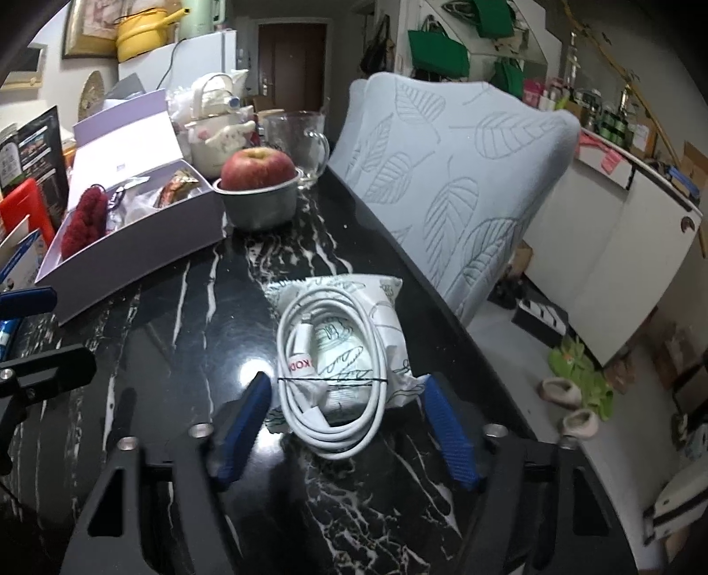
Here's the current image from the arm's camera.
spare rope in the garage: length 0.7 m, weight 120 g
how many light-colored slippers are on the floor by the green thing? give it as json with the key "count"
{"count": 2}
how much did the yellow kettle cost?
i can't tell what the yellow kettle cost from a photo.
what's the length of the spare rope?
the spare rope is 0.7 m long.
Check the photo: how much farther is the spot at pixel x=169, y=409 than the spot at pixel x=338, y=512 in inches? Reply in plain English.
The front-to-back separation from the spot at pixel x=338, y=512 back to the spot at pixel x=169, y=409 is 1 inch.
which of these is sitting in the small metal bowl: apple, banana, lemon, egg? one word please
apple
